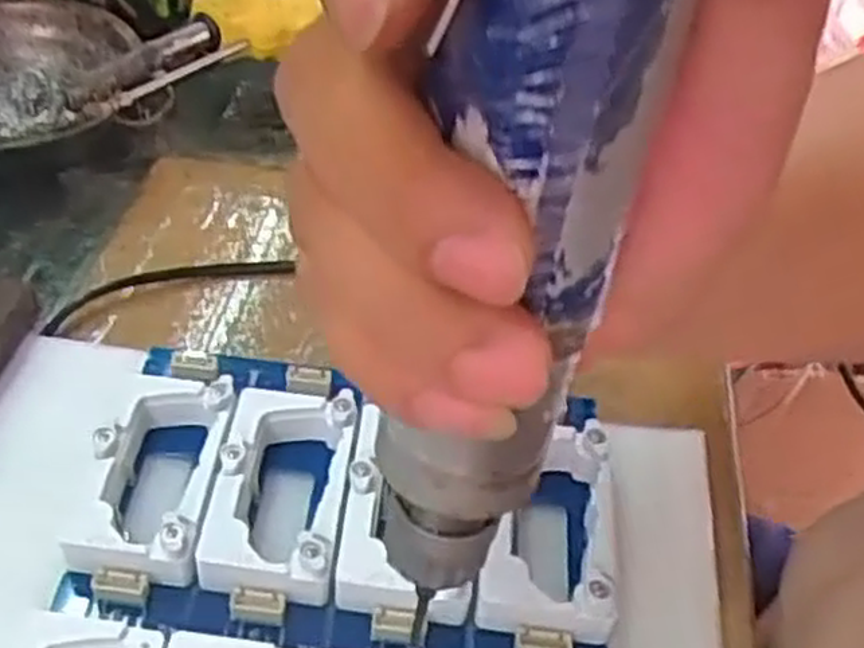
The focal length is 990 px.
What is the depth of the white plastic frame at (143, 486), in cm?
31.0
